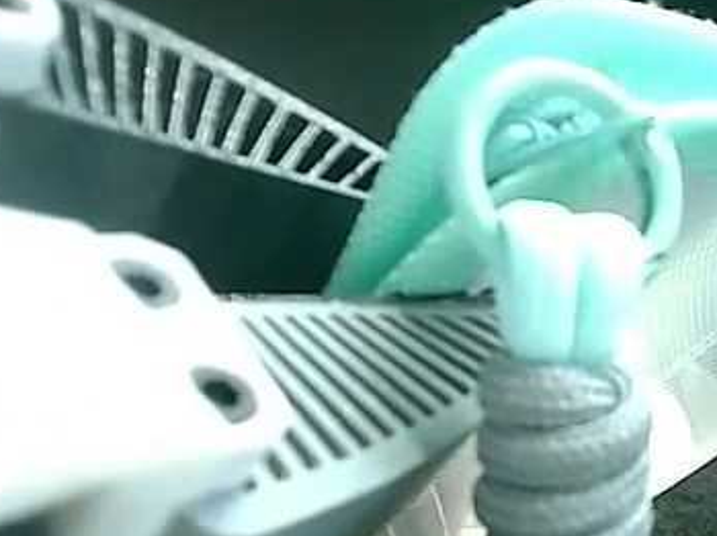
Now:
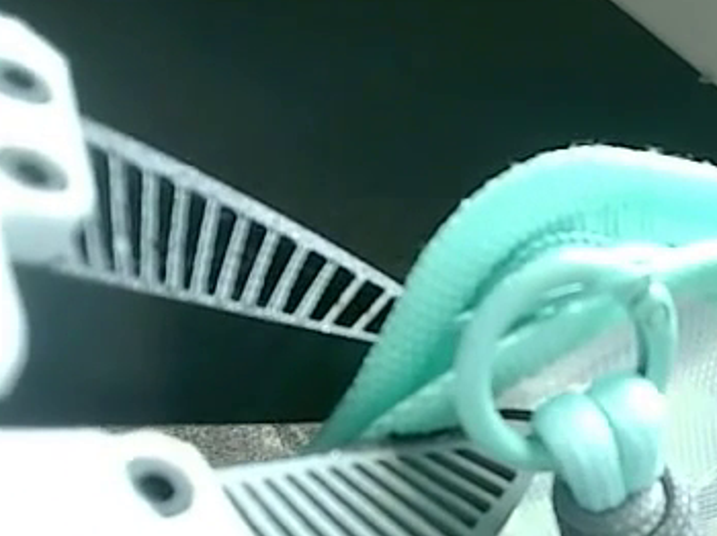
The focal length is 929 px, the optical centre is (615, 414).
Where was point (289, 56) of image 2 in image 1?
out of view
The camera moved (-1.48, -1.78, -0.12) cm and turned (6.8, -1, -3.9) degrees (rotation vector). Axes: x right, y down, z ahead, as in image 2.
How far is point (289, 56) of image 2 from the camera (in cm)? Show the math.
Same point in image 1: out of view, so can't triangulate
Depth ≈ 48.6 cm
